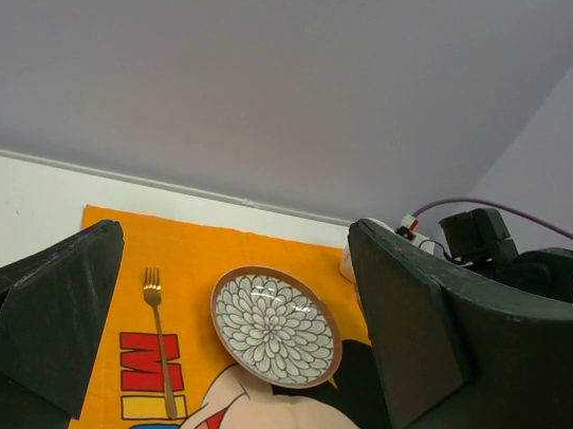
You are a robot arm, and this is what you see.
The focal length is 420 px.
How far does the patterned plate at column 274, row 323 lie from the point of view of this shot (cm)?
Approx. 61.9 cm
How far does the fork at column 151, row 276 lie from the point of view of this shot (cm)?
Approx. 60.4 cm
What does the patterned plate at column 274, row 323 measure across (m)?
Approx. 0.204 m
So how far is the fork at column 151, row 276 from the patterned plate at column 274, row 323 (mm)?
Approx. 196 mm
